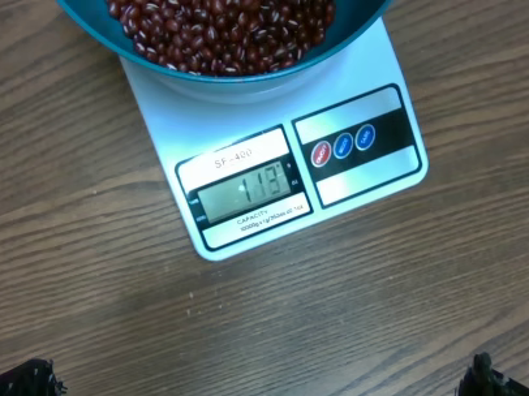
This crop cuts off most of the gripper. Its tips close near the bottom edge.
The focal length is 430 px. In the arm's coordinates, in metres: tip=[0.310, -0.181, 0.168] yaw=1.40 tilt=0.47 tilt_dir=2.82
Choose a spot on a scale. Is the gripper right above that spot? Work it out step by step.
Scale: at (159, 130)
Where the gripper would land: (242, 292)
Error right in the image ≈ -0.049 m
Error up in the image ≈ 0.095 m
Image right, in the arm's axes = (cos(yaw), sin(yaw)) = (cos(1.40), sin(1.40)) = (0.170, 0.985)
Image up, in the arm's axes = (-sin(yaw), cos(yaw)) = (-0.985, 0.170)
Move = error right × image right + error up × image up = -0.049 × (0.170, 0.985) + 0.095 × (-0.985, 0.170) = (-0.102, -0.032) m
New position = tip + move = (0.310, -0.181) + (-0.102, -0.032) = (0.208, -0.213) m
Length of the move = √((-0.102)² + (-0.032)²) = 0.107 m
Lined up (within 0.02 m)? 0.107 ≥ 0.02, so no
